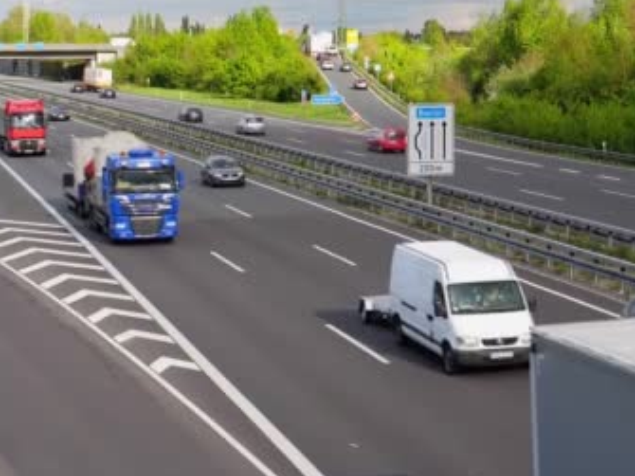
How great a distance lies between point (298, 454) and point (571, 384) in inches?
289

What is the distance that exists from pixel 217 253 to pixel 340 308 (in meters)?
8.59

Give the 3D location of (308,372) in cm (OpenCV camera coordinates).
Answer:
(-17, 240, 2281)

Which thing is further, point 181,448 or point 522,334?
point 522,334

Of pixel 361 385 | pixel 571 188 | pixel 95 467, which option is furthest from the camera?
pixel 571 188

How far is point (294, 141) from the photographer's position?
79.7 meters

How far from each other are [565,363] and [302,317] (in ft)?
52.8

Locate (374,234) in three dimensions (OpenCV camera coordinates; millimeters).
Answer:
(1746, -117, 39536)

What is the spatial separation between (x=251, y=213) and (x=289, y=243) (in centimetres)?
722

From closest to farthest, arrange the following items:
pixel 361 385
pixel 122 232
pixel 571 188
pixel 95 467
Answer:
1. pixel 95 467
2. pixel 361 385
3. pixel 122 232
4. pixel 571 188

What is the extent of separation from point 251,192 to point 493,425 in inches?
1290

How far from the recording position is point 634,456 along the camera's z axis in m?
10.5

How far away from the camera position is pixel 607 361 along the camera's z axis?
10.9 meters

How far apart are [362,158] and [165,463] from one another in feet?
167

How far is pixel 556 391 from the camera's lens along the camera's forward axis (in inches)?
464

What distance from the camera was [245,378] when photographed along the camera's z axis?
22447 mm

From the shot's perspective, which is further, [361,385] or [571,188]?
[571,188]

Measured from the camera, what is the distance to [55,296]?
3027 centimetres

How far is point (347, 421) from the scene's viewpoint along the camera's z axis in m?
19.6

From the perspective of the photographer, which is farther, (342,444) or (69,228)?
(69,228)

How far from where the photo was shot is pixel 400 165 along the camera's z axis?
63.4 meters

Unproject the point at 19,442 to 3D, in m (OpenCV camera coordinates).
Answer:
(-4.41, 3.04, 18.81)

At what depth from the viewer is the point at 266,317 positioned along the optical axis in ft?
90.4
